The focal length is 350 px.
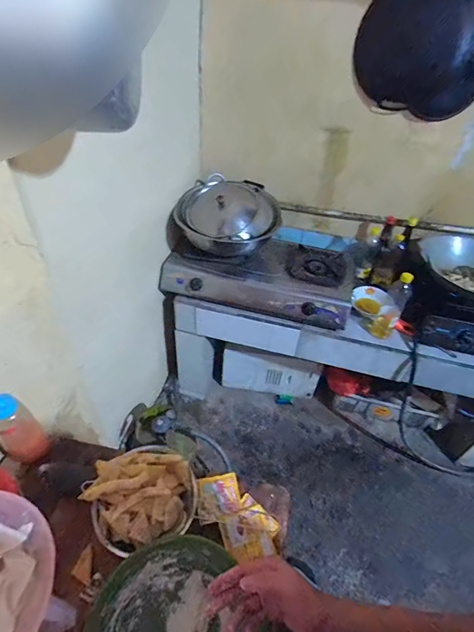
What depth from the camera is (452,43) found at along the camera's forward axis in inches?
45.07

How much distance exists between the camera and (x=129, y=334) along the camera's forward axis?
5.400 feet

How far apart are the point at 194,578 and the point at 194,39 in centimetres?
141.0

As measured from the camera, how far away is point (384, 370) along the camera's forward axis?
128.3cm

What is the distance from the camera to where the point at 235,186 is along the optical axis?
1.236m

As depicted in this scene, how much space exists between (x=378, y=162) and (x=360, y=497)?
53.39 inches

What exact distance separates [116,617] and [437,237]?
1488 mm

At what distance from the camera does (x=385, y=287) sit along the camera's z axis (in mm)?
1342

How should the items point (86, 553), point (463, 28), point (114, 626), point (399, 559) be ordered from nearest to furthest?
point (114, 626) < point (86, 553) < point (463, 28) < point (399, 559)

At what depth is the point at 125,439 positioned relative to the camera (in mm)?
1359

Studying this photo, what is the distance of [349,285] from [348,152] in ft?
1.764

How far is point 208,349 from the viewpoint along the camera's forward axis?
1526mm

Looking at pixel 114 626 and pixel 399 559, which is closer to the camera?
pixel 114 626

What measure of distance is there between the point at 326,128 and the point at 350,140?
0.107m

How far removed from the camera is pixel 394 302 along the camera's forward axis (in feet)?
3.900

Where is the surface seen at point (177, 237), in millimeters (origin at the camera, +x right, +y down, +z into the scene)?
(-210, -276, 1249)

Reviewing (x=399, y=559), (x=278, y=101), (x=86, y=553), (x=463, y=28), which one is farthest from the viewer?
(x=278, y=101)

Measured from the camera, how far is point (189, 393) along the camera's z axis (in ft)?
5.432

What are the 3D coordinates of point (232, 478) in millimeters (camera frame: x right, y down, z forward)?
(-10, 323, 704)

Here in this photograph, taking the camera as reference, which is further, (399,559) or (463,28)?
(399,559)

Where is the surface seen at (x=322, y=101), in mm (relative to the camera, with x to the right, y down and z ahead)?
(317, -791, 1307)

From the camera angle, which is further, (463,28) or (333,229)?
(333,229)

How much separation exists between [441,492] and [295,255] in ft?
3.704
